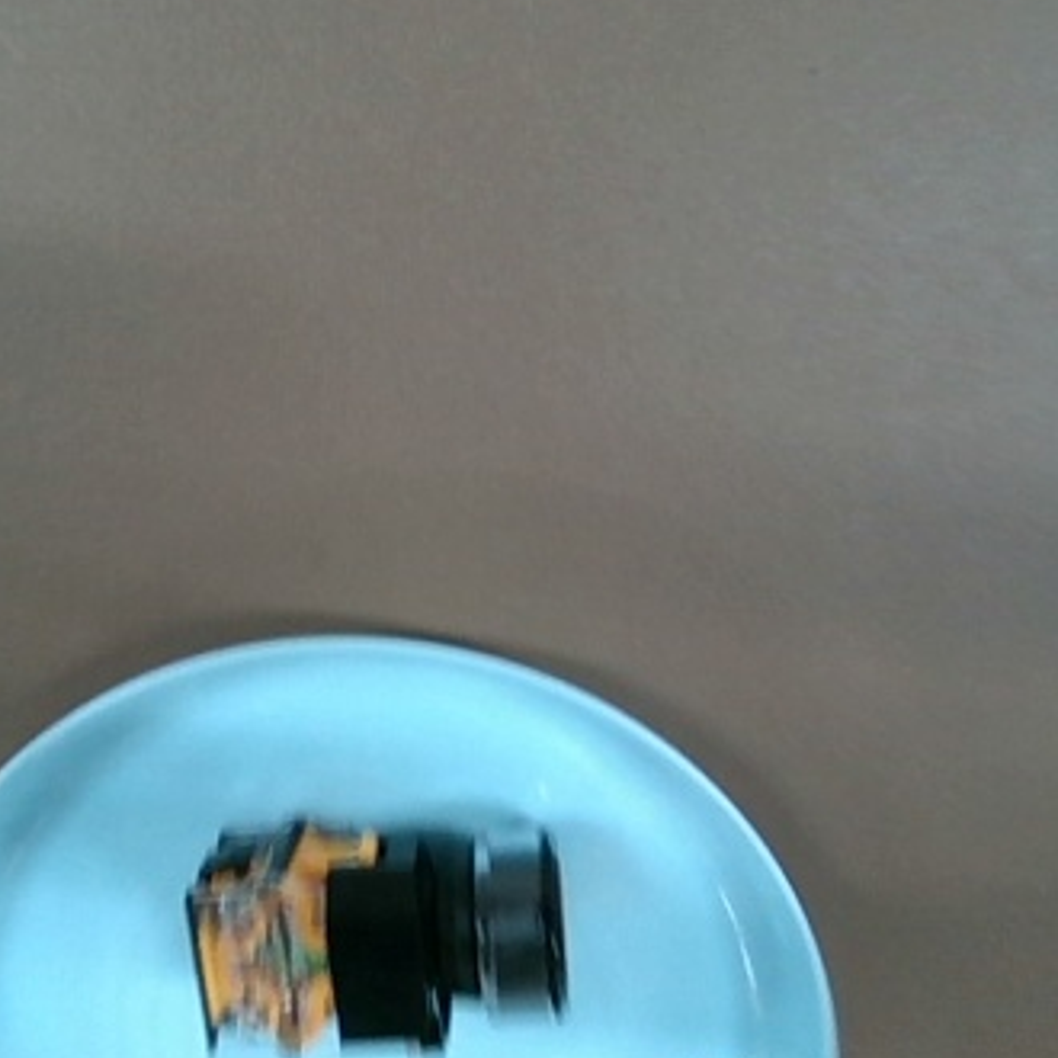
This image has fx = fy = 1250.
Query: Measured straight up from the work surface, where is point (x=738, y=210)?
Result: ~0.000 m.
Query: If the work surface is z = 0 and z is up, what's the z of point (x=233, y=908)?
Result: ~0.025 m.
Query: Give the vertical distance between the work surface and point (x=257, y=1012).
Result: ~0.029 m.
